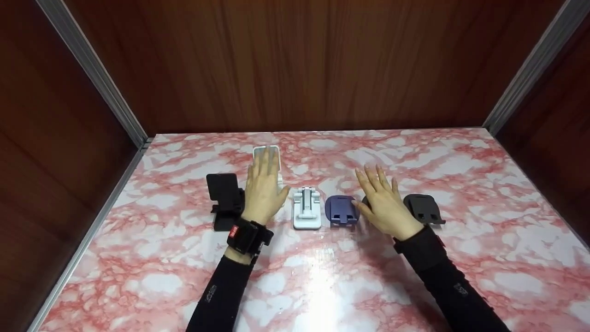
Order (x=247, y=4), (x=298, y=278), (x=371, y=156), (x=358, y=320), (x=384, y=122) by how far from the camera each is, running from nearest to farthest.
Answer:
(x=358, y=320), (x=298, y=278), (x=247, y=4), (x=371, y=156), (x=384, y=122)

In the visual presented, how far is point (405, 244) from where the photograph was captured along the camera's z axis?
0.404m

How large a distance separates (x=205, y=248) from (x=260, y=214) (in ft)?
0.684

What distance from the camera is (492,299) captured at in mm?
461

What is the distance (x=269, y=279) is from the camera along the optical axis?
501mm

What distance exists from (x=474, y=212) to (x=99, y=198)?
3.327 ft

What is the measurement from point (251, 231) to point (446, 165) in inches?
23.23

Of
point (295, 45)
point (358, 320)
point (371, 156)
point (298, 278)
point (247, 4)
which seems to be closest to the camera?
point (358, 320)

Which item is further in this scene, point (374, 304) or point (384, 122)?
point (384, 122)

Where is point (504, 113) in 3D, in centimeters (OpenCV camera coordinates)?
(67.2, -17.2, 76.2)

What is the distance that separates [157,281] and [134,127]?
1.747 ft

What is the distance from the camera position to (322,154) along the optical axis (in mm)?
739

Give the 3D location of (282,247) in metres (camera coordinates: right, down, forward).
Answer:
(-0.018, 0.177, 0.546)

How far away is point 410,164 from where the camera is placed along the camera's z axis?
694 millimetres

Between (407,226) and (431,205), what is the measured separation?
22.1 centimetres

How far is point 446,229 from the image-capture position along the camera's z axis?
1.835 ft

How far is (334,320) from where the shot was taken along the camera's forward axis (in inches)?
17.63

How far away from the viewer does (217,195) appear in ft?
1.833

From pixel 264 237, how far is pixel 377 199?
22.5 centimetres

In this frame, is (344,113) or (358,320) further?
(344,113)

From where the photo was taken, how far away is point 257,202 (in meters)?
0.449

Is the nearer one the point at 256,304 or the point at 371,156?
the point at 256,304

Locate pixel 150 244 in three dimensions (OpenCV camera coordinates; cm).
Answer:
(-32.3, 17.7, 56.1)
